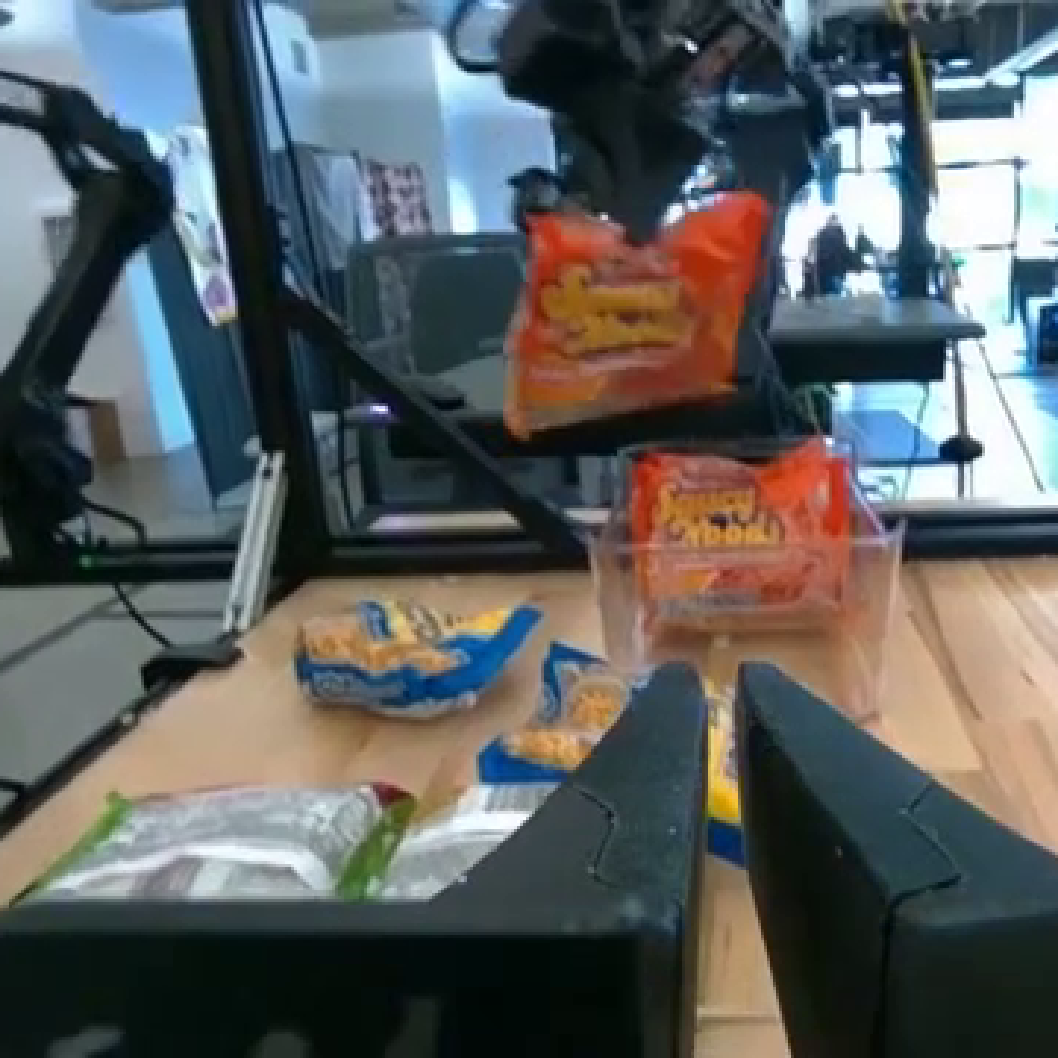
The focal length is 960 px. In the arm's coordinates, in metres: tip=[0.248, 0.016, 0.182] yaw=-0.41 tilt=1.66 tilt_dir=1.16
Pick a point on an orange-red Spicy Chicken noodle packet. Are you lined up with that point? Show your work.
Orange-red Spicy Chicken noodle packet: pixel (745, 524)
Spot straight below the gripper: below the image
Gap right in the image ≈ 0.042 m
Gap up in the image ≈ 0.399 m
Image right, in the arm's axes = (cos(yaw), sin(yaw)) = (cos(-0.41), sin(-0.41)) = (0.917, -0.399)
Image up, in the arm's axes = (-sin(yaw), cos(yaw)) = (0.399, 0.917)
Move = gap right × image right + gap up × image up = 0.042 × (0.917, -0.399) + 0.399 × (0.399, 0.917) = (0.198, 0.349) m
New position = tip + move = (0.248, 0.016) + (0.198, 0.349) = (0.446, 0.365) m
Length of the move = √(0.198² + 0.349²) = 0.401 m
Lined up (within 0.02 m)? 0.401 ≥ 0.02, so no
